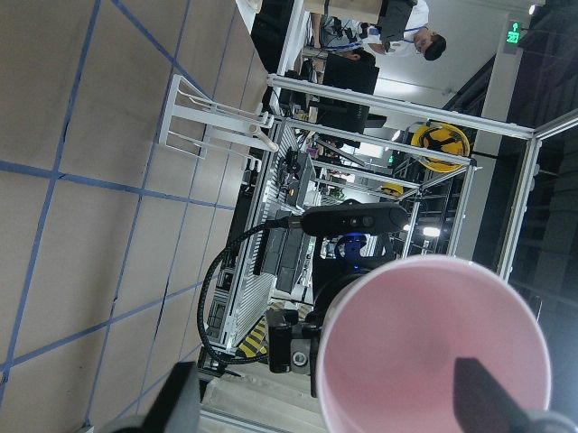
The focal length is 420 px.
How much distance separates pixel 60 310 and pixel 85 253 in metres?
0.09

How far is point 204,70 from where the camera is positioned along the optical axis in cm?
88.8

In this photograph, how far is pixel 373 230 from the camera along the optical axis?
0.34 m

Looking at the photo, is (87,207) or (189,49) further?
(189,49)

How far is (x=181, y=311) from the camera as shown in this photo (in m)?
1.14

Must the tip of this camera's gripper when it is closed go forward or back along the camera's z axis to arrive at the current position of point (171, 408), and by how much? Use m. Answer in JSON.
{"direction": "back", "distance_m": 0.047}

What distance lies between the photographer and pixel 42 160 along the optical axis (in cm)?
48.6

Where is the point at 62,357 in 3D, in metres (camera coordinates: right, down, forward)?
(-0.344, 0.210, 0.628)

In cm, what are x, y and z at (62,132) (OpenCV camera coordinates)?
(-27.7, -10.4, 50.7)

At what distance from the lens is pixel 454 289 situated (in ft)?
0.72

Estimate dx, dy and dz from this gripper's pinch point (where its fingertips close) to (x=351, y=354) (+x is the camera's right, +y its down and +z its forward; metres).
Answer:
(0.022, 0.021, 0.082)

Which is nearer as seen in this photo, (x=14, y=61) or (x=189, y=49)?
(x=14, y=61)

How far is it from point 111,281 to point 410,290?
618mm

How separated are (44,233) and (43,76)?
189mm

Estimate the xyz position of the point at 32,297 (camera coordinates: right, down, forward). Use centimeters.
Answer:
(-32.6, 10.0, 52.7)

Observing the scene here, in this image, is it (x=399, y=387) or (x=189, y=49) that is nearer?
(x=399, y=387)

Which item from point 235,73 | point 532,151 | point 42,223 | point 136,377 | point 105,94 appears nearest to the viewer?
point 42,223

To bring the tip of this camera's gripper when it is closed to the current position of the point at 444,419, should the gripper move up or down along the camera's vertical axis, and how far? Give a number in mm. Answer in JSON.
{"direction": "down", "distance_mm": 49}

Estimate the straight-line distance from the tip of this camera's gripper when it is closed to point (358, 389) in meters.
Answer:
0.09

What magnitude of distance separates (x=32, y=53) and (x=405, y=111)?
4.062ft

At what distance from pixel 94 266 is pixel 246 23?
2.674ft

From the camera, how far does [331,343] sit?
0.785ft

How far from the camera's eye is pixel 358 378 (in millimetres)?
239

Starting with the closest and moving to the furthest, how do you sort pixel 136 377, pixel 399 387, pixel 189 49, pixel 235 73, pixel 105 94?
pixel 399 387
pixel 105 94
pixel 189 49
pixel 136 377
pixel 235 73

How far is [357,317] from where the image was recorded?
23.5 centimetres

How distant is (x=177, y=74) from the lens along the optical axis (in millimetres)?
767

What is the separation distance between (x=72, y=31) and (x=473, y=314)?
0.51 m
